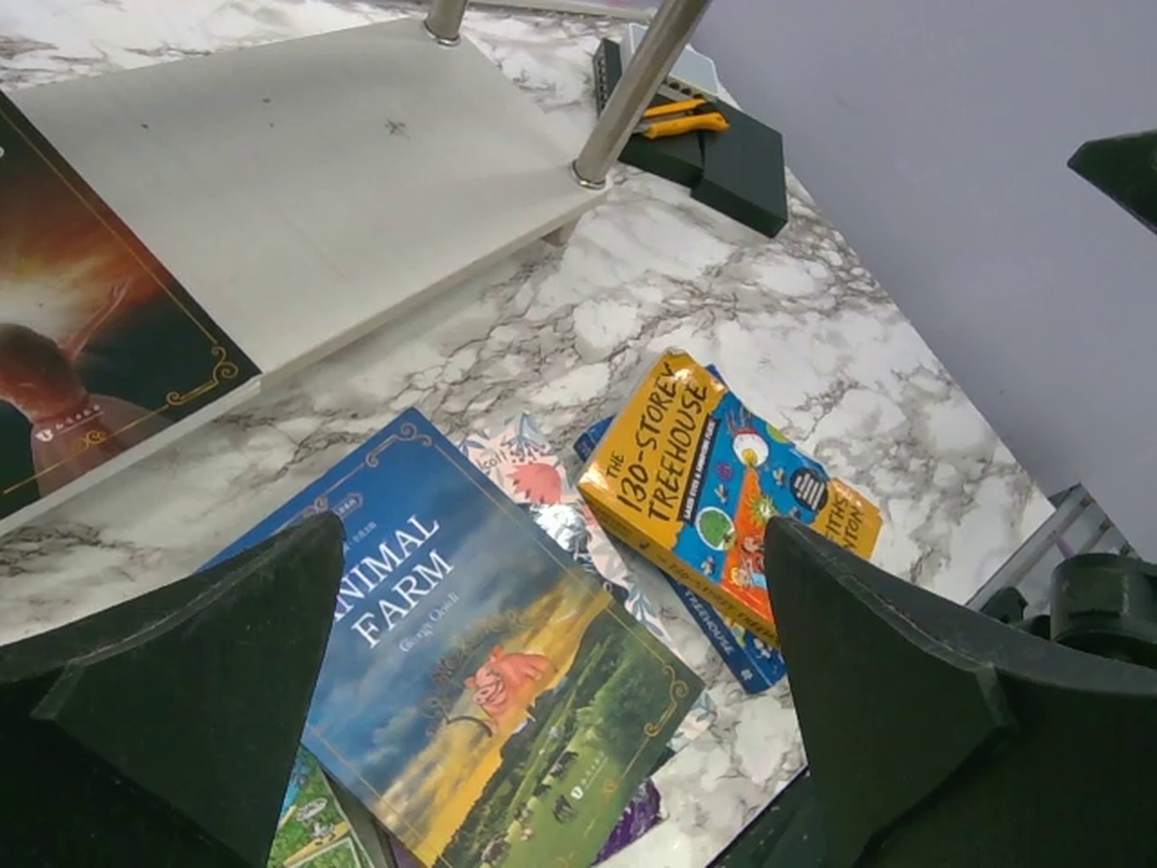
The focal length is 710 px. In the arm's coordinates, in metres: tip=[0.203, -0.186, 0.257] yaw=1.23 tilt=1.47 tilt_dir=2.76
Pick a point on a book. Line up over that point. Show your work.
Book: pixel (472, 713)
Where the gripper would land: (370, 721)
Gap right in the image ≈ 0.043 m
Gap up in the image ≈ 0.007 m
Image right, in the arm's axes = (cos(yaw), sin(yaw)) = (cos(1.23), sin(1.23)) = (0.334, 0.942)
Image up, in the arm's axes = (-sin(yaw), cos(yaw)) = (-0.942, 0.334)
Move = gap right · image right + gap up · image up = 0.043 · (0.334, 0.942) + 0.007 · (-0.942, 0.334) = (0.008, 0.043) m
New position = tip + move = (0.203, -0.186) + (0.008, 0.043) = (0.211, -0.143) m
Distance to move = √(0.008² + 0.043²) = 0.044 m
Already lined up (within 0.02 m)? 0.044 ≥ 0.02, so no
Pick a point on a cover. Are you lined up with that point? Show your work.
Cover: pixel (111, 353)
Where the gripper would land: (370, 721)
Gap right in the image ≈ -0.137 m
Gap up in the image ≈ 0.130 m
Image right, in the arm's axes = (cos(yaw), sin(yaw)) = (cos(1.23), sin(1.23)) = (0.334, 0.942)
Image up, in the arm's axes = (-sin(yaw), cos(yaw)) = (-0.942, 0.334)
Move = gap right · image right + gap up · image up = -0.137 · (0.334, 0.942) + 0.130 · (-0.942, 0.334) = (-0.168, -0.086) m
New position = tip + move = (0.203, -0.186) + (-0.168, -0.086) = (0.035, -0.272) m
Distance to move = √((-0.168)² + (-0.086)²) = 0.189 m
Lined up (within 0.02 m)? 0.189 ≥ 0.02, so no
